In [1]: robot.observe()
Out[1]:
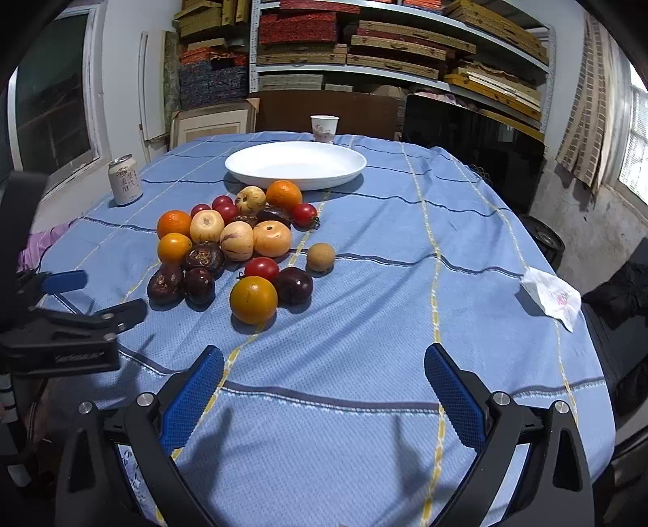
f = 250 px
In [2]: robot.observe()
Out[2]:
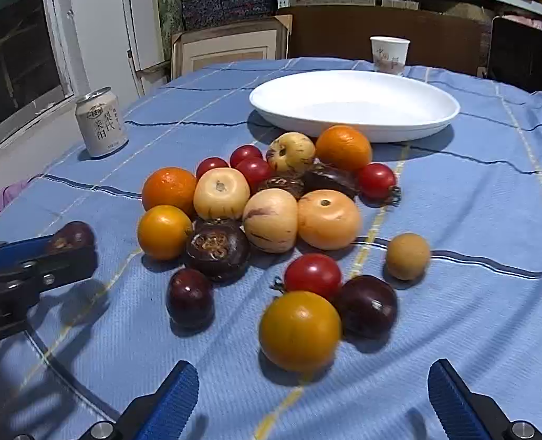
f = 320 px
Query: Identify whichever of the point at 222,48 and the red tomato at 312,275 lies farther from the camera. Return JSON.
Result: {"value": "point at 222,48"}
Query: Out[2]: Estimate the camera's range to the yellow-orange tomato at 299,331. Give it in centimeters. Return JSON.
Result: {"value_cm": 12.9}
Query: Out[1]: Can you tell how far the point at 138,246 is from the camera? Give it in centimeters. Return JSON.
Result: {"value_cm": 26.3}
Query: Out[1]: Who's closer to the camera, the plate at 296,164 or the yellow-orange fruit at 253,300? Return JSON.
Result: {"value": "yellow-orange fruit"}
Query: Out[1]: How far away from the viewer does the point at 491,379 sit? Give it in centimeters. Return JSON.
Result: {"value_cm": 15.7}
